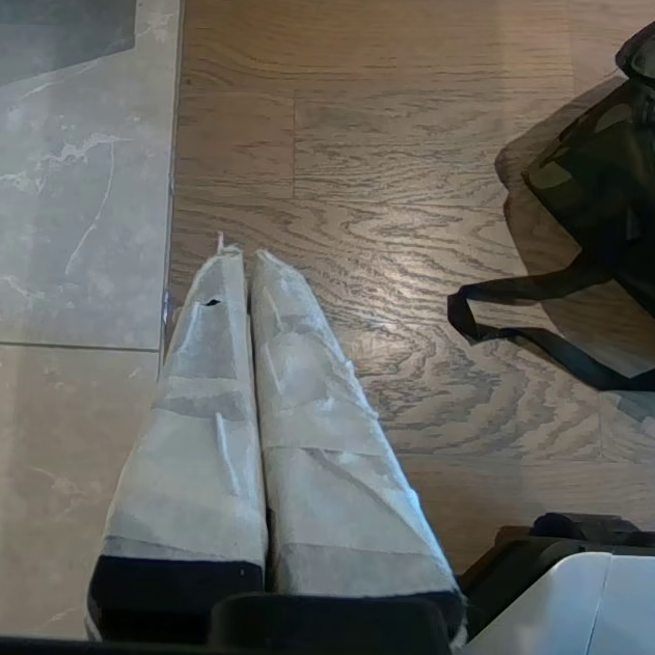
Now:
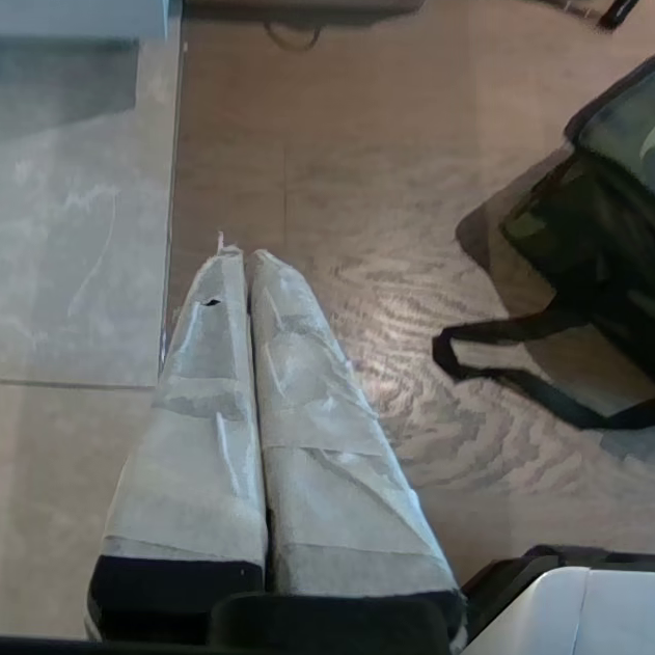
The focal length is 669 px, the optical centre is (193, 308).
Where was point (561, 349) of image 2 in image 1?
[582, 307]
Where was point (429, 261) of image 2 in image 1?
[445, 214]
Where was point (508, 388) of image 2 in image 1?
[524, 349]
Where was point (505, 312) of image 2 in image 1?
[524, 270]
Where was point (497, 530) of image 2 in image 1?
[507, 494]
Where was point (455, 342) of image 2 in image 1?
[471, 301]
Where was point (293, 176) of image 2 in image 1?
[302, 123]
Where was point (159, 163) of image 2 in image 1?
[160, 109]
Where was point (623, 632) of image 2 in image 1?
[643, 618]
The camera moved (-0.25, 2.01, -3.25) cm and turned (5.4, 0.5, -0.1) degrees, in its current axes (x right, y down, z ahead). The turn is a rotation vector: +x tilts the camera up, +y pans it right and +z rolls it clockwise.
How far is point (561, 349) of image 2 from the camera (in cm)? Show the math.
Match in image 1: (582, 307)
Lens distortion: small
With the camera's turn undone = (582, 307) rotated by (-5.4, -0.5, 0.1) degrees = (576, 371)
Parallax in y = 371 − 349 = 22 px
Pixels from centre = 371 − 308 = 63 px
Depth = (focal length × move down − pixels from centre × move ahead) / parallax = (669 × 2.01 − 63 × (-3.25)) / 22 = (1344.69 − (-204.75)) / 22 = 1549.44 / 22 = 70.4 cm
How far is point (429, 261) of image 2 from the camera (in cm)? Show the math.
Match in image 1: (445, 214)
Lens distortion: small
With the camera's turn undone = (445, 214) rotated by (-5.4, -0.5, 0.1) degrees = (436, 278)
Parallax in y = 278 − 261 = 17 px
Pixels from centre = 278 − 308 = -30 px
Depth = (focal length × move down − pixels from centre × move ahead) / parallax = (669 × 2.01 − (-30) × (-3.25)) / 17 = (1344.69 − 97.5) / 17 = 1247.19 / 17 = 73.4 cm
